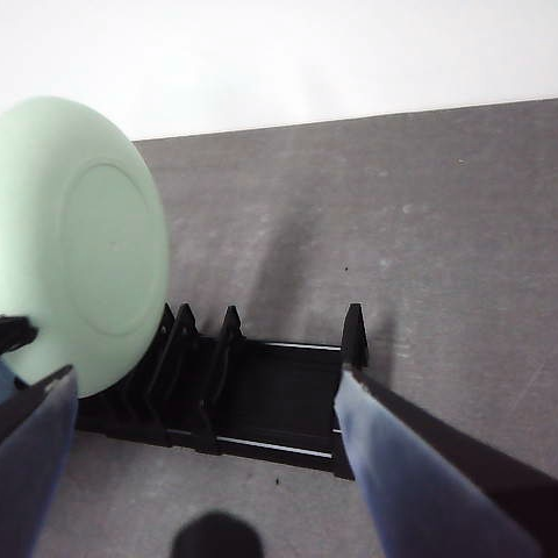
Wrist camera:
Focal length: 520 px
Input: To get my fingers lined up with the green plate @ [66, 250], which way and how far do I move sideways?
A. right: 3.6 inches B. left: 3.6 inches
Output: B.
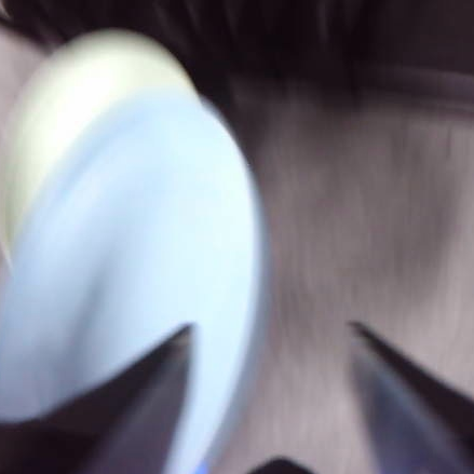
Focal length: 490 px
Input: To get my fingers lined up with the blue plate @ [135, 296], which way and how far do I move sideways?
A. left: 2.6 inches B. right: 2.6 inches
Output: A.
